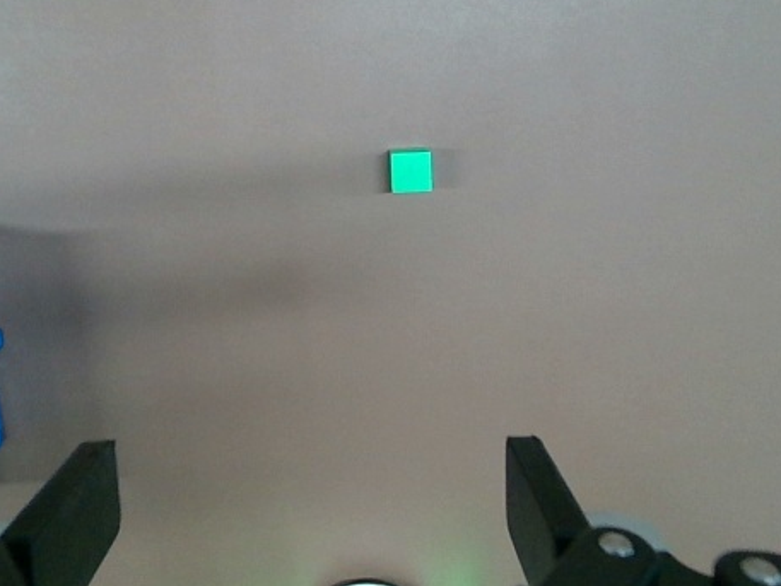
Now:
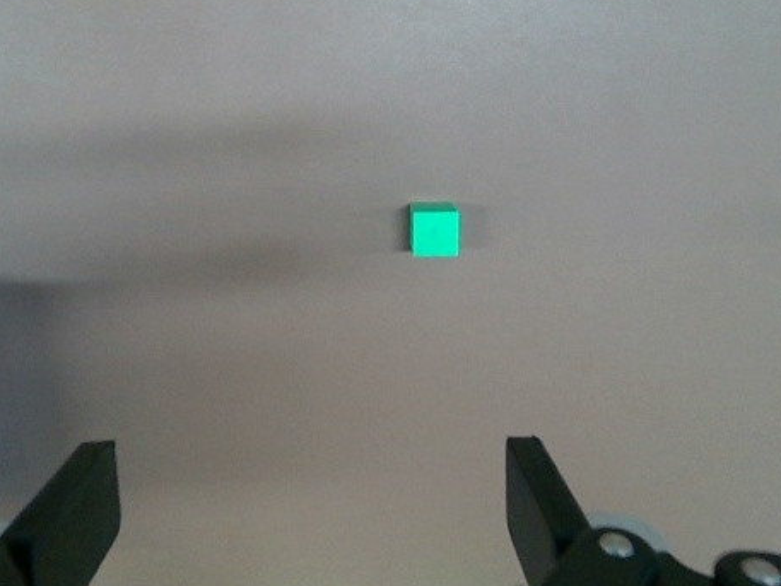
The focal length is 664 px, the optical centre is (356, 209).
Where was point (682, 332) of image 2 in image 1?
[636, 259]
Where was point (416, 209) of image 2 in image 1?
[394, 151]
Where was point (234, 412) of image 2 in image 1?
[241, 345]
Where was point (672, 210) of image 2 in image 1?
[620, 149]
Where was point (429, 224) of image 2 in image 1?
[405, 163]
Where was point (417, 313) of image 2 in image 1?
[400, 248]
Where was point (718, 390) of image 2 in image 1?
[671, 311]
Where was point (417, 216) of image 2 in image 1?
[395, 156]
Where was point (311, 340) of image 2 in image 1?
[307, 276]
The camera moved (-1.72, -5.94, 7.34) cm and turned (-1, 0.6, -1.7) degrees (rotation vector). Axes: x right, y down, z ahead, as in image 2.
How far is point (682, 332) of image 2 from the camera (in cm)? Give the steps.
Match in image 1: (636, 259)
Lens distortion: small
With the camera's turn undone = (636, 259) rotated by (1, -0.6, 1.7) degrees = (626, 255)
Shift in y = 255 - 332 = -77 px
Pixels from centre = 255 - 209 = 46 px
Depth = (focal length × move down - pixels from centre × move ahead) / shift = (664 × (-5.94) - 46 × 7.34) / (-77) = (-3944.16 - 337.64) / (-77) = -4281.8 / (-77) = 55.6 cm
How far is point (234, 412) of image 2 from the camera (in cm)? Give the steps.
Match in image 1: (241, 345)
Lens distortion: small
With the camera's turn undone = (241, 345) rotated by (1, -0.6, 1.7) degrees = (230, 330)
Shift in y = 330 - 412 = -82 px
Pixels from centre = 330 - 209 = 121 px
Depth = (focal length × move down - pixels from centre × move ahead) / shift = (664 × (-5.94) - 121 × 7.34) / (-82) = (-3944.16 - 888.14) / (-82) = -4832.3 / (-82) = 58.9 cm
